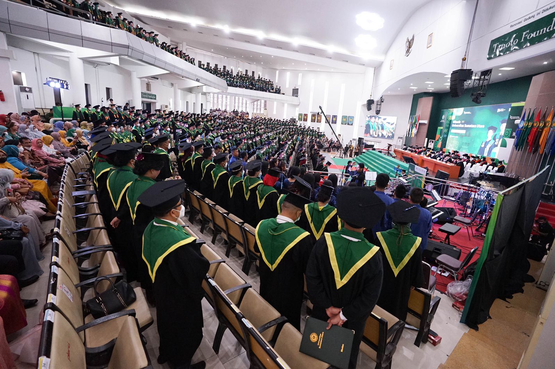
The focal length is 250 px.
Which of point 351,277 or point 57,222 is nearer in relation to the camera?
point 351,277

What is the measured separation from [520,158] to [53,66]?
72.8ft

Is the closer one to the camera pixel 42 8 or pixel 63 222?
pixel 63 222

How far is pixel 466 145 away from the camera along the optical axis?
15.8 metres

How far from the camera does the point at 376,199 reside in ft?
5.75

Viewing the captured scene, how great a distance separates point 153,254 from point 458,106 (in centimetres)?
2019

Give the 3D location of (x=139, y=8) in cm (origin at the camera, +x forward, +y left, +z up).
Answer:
(1917, 1041, 1332)

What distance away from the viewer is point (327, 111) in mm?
33219

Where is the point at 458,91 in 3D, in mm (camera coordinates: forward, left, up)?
(8953, -6380, 3297)

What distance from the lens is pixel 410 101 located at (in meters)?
22.8

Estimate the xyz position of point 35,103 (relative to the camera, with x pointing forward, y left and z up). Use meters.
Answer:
(12.65, 12.07, 4.04)

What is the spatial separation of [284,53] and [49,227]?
88.1 ft

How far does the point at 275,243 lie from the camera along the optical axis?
88.2 inches

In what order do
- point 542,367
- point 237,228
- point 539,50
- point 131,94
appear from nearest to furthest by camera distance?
point 542,367 → point 237,228 → point 539,50 → point 131,94

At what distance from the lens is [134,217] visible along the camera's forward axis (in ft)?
9.34

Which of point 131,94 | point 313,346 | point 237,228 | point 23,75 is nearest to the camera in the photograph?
point 313,346

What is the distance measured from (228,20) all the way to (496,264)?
72.8 feet

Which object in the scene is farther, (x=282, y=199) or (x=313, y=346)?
(x=282, y=199)

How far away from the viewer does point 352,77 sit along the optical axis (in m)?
31.0

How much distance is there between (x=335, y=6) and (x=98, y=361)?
1779 centimetres

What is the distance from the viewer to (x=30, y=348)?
1758 millimetres

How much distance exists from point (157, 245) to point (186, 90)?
27328 millimetres

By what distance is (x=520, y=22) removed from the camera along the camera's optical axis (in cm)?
729
